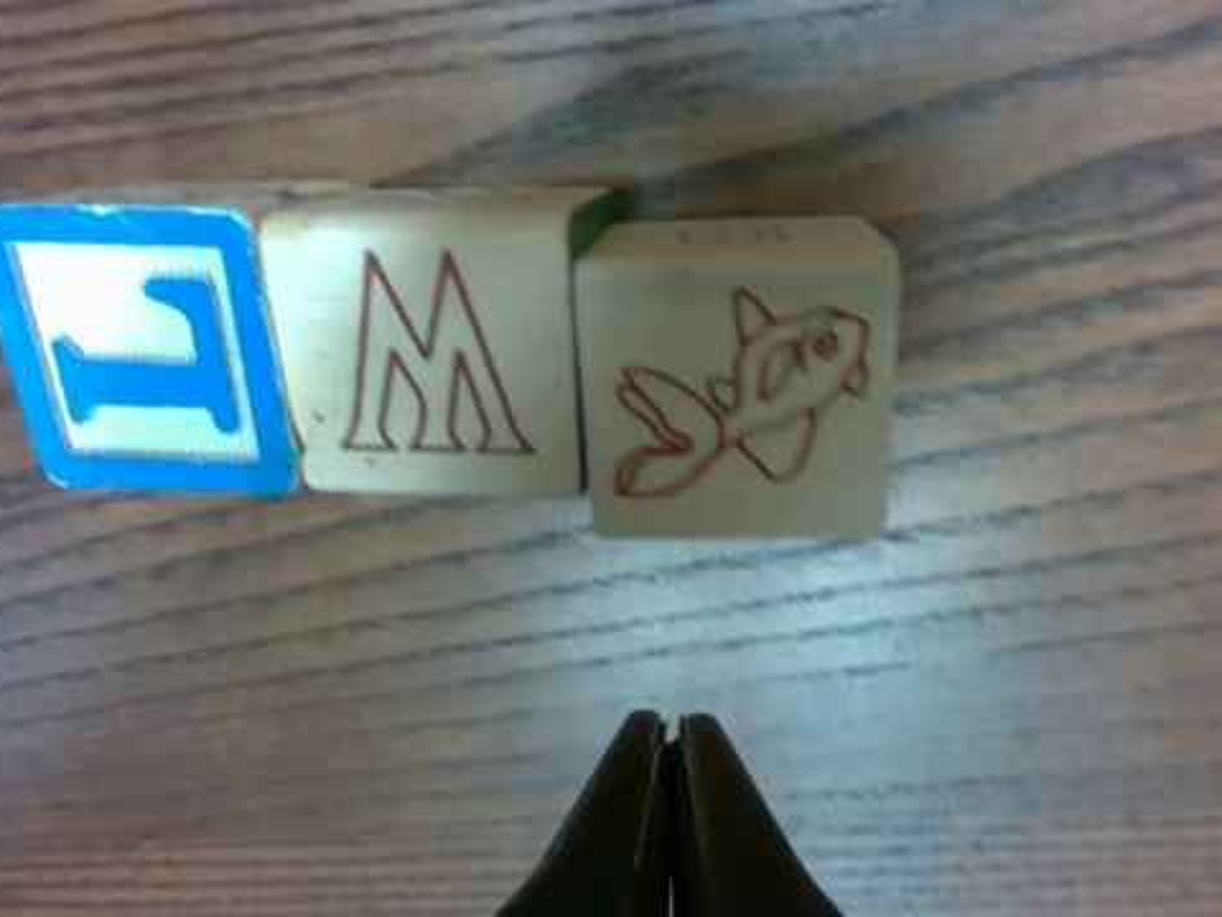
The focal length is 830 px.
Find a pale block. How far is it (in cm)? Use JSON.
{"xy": [739, 309], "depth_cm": 7.7}
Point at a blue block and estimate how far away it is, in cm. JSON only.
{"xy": [123, 289], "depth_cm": 8.1}
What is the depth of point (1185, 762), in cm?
12.8
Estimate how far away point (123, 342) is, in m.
0.083
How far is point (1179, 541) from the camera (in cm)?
11.4
